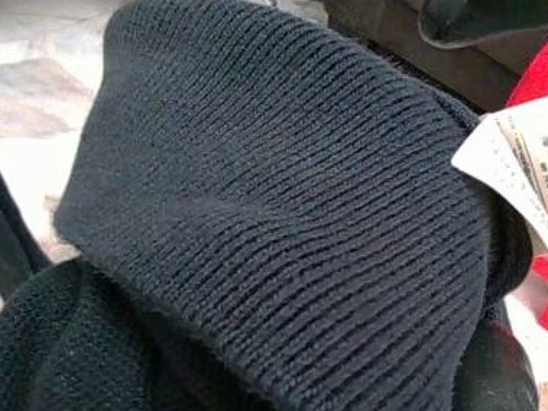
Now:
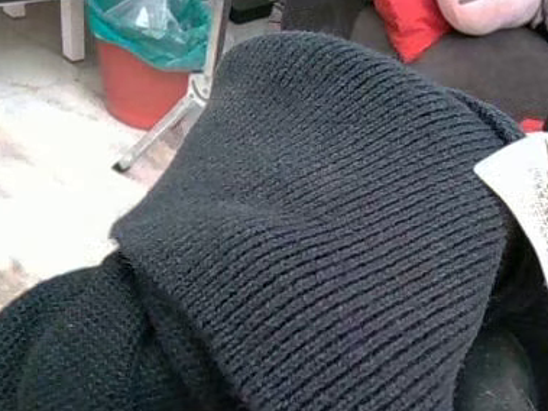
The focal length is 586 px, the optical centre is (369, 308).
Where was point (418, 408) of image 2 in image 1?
moved
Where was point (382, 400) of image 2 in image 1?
moved
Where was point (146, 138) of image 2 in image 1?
hidden
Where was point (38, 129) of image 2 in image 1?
[89, 60]
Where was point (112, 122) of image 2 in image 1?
hidden
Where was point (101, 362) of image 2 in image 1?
moved
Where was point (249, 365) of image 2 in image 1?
moved
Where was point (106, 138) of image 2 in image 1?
hidden
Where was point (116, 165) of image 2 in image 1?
hidden
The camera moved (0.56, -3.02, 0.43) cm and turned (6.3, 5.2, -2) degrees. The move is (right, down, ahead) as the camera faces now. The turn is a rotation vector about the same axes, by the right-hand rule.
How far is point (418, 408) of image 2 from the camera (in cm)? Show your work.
In image 1: it moved, so can't triangulate
Estimated depth ~ 5.9 cm
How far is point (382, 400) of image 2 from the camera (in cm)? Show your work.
In image 1: it moved, so can't triangulate
Estimated depth ~ 5.8 cm
